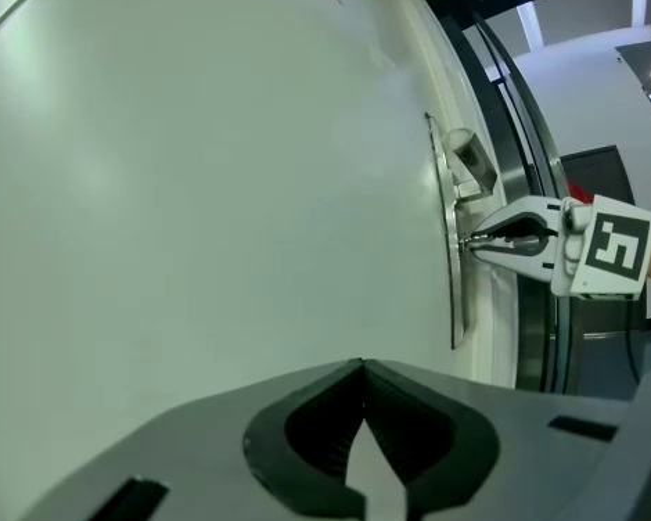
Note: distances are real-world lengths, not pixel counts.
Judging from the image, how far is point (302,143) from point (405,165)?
Approx. 12.1 centimeters.

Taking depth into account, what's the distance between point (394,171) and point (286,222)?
Approx. 12.5 centimeters.

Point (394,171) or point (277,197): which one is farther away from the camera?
Point (394,171).

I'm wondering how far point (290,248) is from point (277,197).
Approx. 2.9 centimeters.

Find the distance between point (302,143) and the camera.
Approx. 12.4 centimeters.

